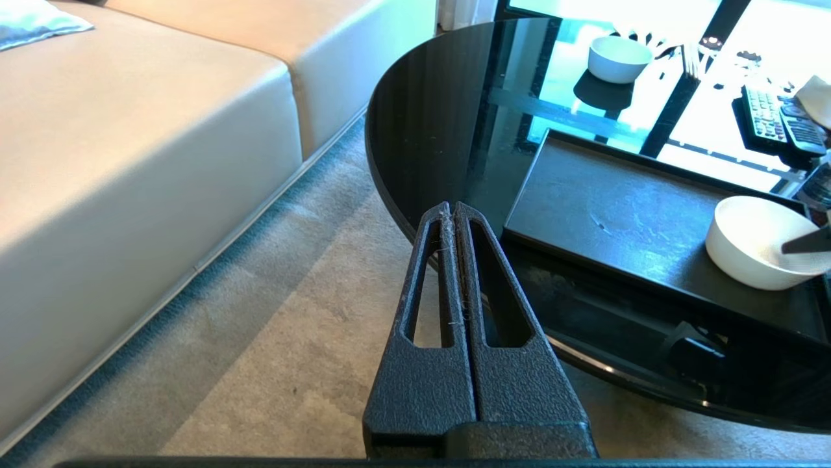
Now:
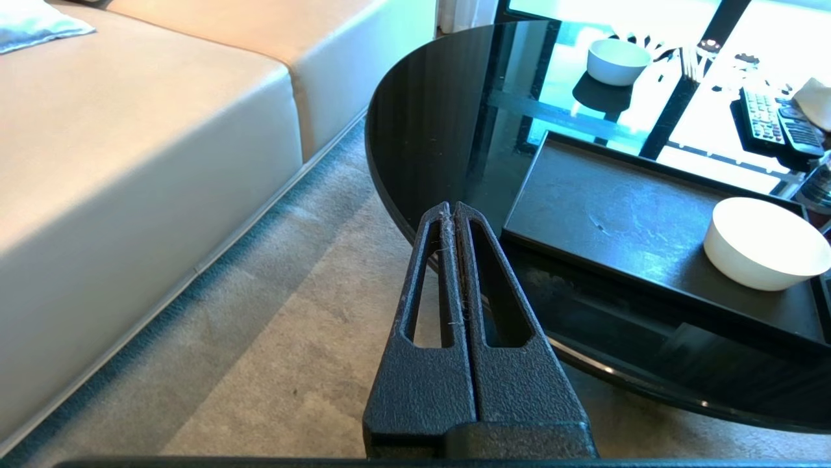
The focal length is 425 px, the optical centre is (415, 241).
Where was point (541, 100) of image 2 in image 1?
[542, 98]
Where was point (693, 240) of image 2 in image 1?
[695, 239]
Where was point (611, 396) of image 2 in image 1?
[612, 395]
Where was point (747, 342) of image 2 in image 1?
[749, 341]
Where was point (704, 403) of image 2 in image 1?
[704, 403]
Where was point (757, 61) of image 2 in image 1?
[759, 59]
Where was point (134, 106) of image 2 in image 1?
[132, 103]
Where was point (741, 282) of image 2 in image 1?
[743, 281]
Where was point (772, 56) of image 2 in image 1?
[774, 53]
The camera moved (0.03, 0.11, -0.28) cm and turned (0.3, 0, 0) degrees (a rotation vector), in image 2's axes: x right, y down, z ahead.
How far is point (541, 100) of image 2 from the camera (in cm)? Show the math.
Match in image 1: (542, 98)
Lens distortion: small
Corrected for the turn = (542, 98) rotated by (-0.3, 0, 0) degrees = (542, 100)
Shift in x = 542 - 541 = 1 px, too small to triangulate
Depth by eye ≈ 76.4 cm
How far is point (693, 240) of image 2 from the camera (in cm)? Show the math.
Match in image 1: (695, 239)
Lens distortion: small
Corrected for the turn = (695, 239) rotated by (-0.3, 0, 0) degrees = (695, 241)
Shift in x = 695 - 693 = 2 px, too small to triangulate
Depth by eye ≈ 52.8 cm
